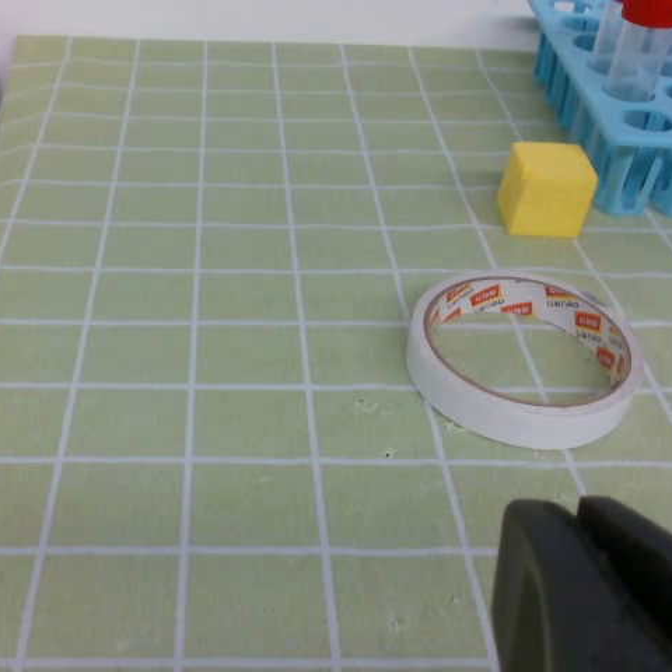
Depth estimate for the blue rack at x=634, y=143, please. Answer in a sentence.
The picture puts the blue rack at x=634, y=143 at a depth of 43.8 cm.
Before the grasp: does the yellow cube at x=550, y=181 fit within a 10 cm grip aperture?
Yes
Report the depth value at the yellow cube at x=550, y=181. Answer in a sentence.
The distance between the lens and the yellow cube at x=550, y=181 is 43.9 cm.
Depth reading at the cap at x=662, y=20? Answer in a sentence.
The camera is separated from the cap at x=662, y=20 by 43.7 cm.
